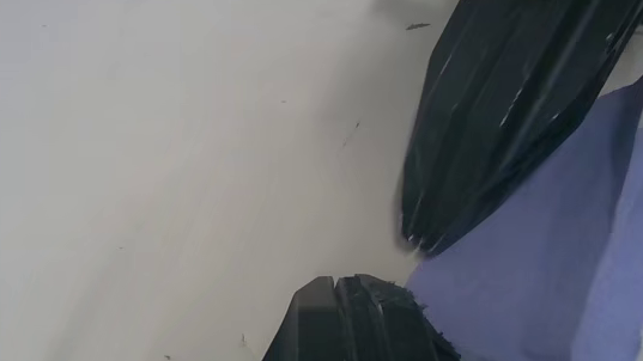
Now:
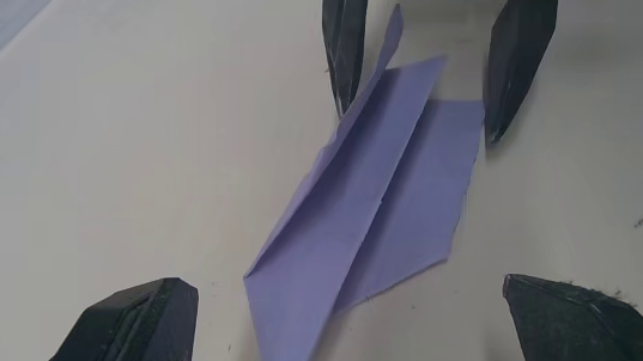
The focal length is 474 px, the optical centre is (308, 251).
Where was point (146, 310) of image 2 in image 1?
on the gripper
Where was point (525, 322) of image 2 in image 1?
on the gripper
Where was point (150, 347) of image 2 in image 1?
on the gripper
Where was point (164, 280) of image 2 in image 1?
on the gripper
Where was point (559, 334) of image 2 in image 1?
on the gripper
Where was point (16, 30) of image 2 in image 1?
out of view
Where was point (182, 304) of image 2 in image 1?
on the gripper
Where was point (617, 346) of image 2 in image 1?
on the gripper
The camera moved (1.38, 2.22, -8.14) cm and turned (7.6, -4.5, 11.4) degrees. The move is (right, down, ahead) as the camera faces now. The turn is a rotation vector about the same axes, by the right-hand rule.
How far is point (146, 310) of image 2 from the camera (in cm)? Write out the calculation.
In image 1: it moves with the camera, so can't triangulate
Depth ~ 7.6 cm
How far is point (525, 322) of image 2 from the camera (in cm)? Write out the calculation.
In image 1: it moves with the camera, so can't triangulate
Depth ~ 9.4 cm
